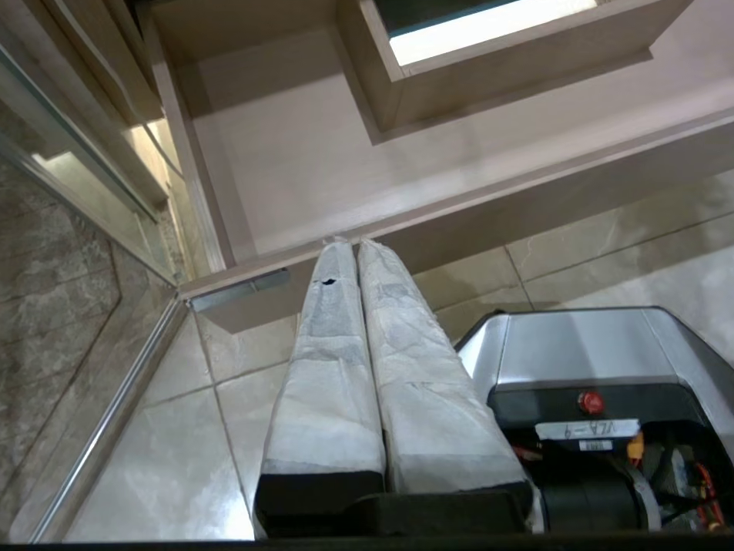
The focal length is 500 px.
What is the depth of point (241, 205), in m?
0.68
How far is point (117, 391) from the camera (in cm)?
84.2
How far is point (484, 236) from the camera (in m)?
0.56
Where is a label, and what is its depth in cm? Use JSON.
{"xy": [592, 428], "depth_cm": 61.3}
